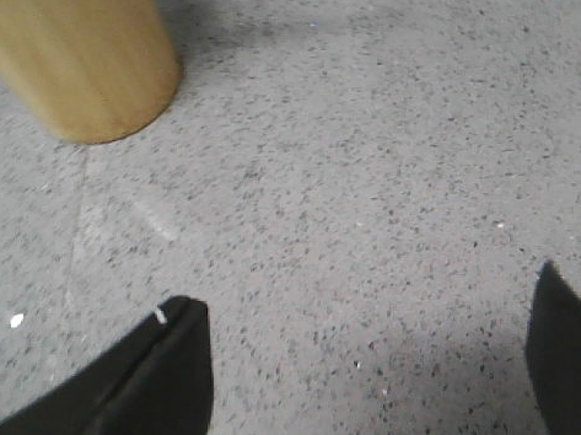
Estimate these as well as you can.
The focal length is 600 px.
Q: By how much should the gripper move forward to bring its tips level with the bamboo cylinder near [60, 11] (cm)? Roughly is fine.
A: 15
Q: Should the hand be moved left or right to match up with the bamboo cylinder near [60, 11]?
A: left
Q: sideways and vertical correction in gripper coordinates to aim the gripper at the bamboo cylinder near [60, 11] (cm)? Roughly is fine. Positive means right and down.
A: [-12, -4]
